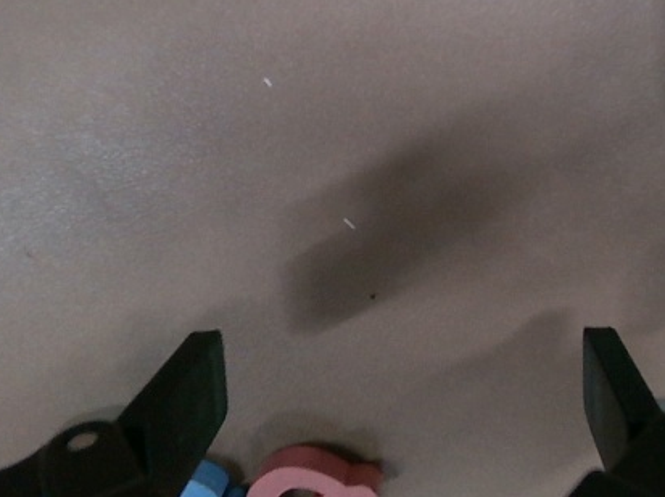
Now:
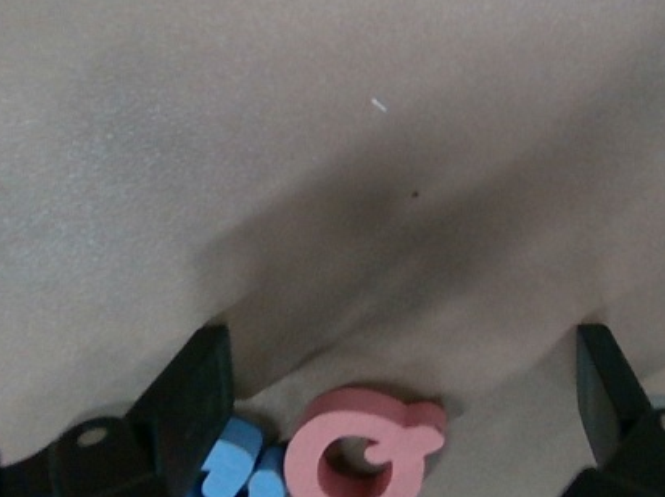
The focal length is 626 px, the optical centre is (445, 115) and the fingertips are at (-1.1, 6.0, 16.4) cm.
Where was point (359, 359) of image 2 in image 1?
[315, 423]
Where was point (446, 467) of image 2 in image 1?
out of view
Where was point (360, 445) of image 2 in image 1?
[308, 495]
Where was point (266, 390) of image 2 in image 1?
[236, 436]
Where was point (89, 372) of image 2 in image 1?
[75, 385]
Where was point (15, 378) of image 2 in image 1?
[5, 386]
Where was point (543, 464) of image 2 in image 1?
out of view
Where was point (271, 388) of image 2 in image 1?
[239, 435]
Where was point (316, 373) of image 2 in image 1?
[278, 430]
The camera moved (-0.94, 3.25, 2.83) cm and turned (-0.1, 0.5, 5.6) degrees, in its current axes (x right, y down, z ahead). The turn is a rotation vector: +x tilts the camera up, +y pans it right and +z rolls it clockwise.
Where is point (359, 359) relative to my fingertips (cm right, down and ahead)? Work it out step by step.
In image 1: (315, 423)
Lens distortion: small
Without the rotation = (315, 423) rotated by (0.1, -0.5, -5.6) degrees = (340, 434)
Disparity in y = 434 - 359 = 75 px
Pixels from centre = 434 - 115 = 319 px
Depth = (focal length * move down - pixels from centre * move ahead) / disparity = (626 * 3.25 - 319 * 2.83) / 75 = (2034.5 - 902.77) / 75 = 1131.73 / 75 = 15.1 cm
Right of the camera = (x - centre x) * depth / focal length = (359 - 445) * 15.1 / 626 = -2.1 cm
Down from the camera = (y - centre y) * depth / focal length = (359 - 115) * 15.1 / 626 = 5.9 cm
Offset = (right, down, depth) - fingertips = (-2.1, 5.9, 15.1) - (-1.1, 6.0, 16.4) = (-1.0, -0.1, -1.3) cm
Is that point where the fingertips would close? yes
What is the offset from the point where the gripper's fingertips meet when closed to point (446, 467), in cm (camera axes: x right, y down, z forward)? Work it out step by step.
In image 1: out of view, so can't triangulate
Estimated depth: about 15.2 cm
Right of the camera: about 0.0 cm
Down from the camera: about 8.7 cm
Offset = (right, down, depth) - fingertips = (0.0, 8.7, 15.2) - (-1.1, 6.0, 16.4) = (1.1, 2.7, -1.2) cm
Is that point where the fingertips would close? no
